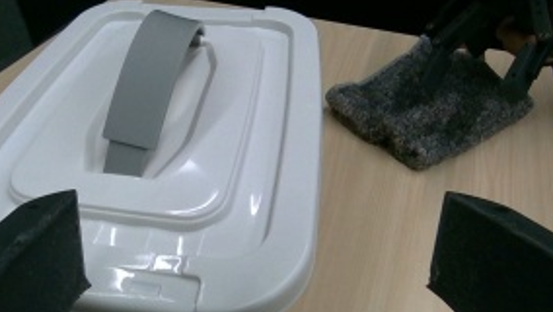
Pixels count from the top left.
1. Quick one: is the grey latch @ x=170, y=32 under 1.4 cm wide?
No.
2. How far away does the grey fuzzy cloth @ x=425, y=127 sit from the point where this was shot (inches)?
Roughly 14.9 in.
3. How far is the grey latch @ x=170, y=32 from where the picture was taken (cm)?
Roughly 19.8 cm.
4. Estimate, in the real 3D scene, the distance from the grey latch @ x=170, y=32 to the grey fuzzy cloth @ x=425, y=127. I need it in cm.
Roughly 27.7 cm.
